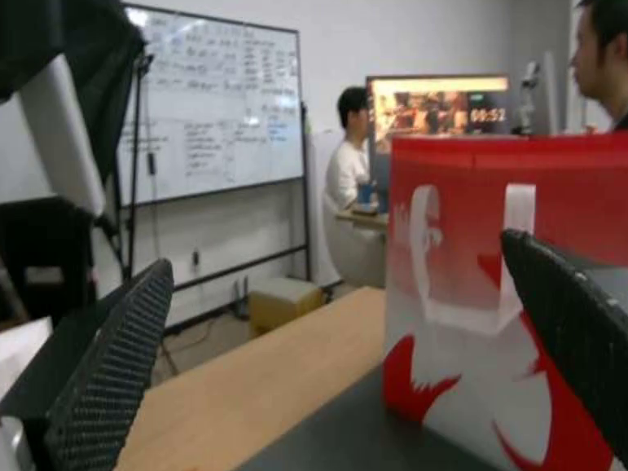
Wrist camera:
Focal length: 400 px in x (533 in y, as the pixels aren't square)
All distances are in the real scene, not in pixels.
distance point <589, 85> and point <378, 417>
approx. 43.1 in

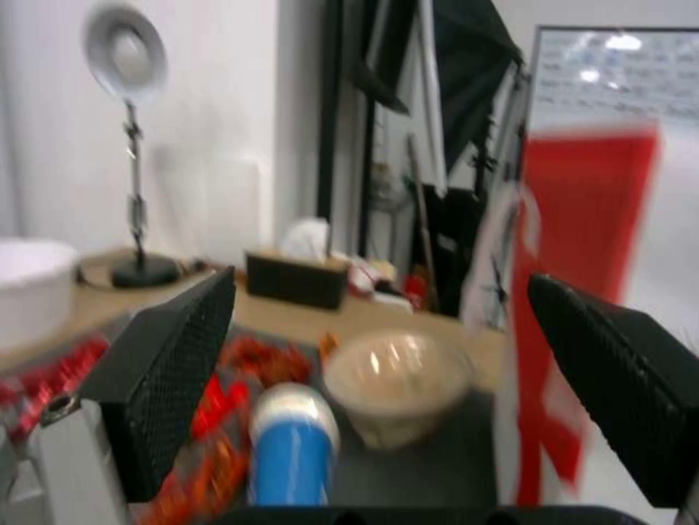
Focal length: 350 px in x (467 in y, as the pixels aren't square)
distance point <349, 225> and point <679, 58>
approx. 86.4 in

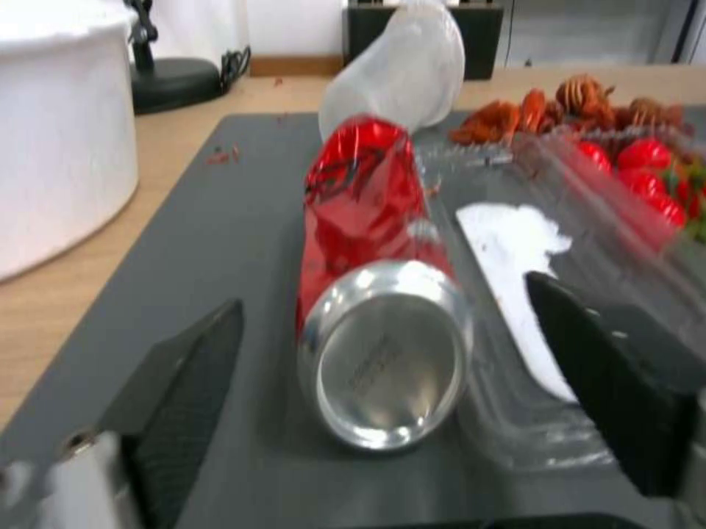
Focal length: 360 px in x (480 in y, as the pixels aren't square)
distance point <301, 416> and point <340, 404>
approx. 1.2 in

